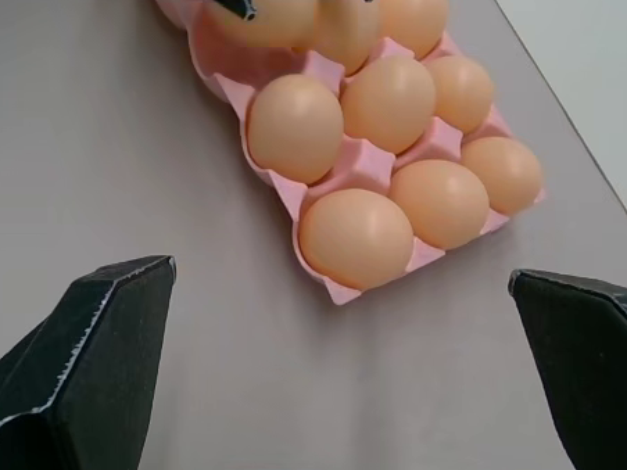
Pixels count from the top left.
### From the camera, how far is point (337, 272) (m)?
Approximately 0.198 m

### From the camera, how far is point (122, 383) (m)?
Approximately 0.075 m

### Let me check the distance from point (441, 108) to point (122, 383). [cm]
Approximately 20.8 cm

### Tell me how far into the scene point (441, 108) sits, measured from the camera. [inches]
Approximately 9.8 in

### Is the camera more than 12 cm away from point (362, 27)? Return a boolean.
True

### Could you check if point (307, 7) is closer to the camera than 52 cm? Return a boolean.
True

